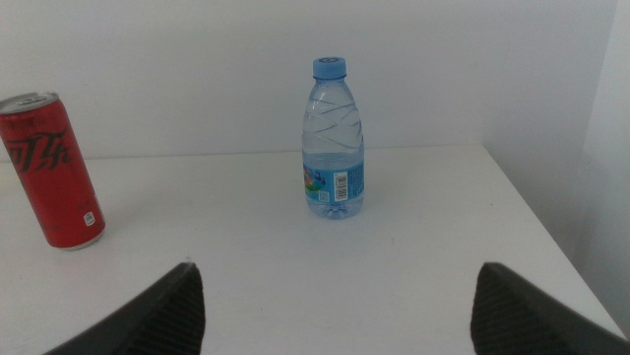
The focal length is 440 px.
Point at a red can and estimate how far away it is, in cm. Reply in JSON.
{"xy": [35, 128], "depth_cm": 39.4}
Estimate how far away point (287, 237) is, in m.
0.455
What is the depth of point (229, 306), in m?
0.369
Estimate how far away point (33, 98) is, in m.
0.415
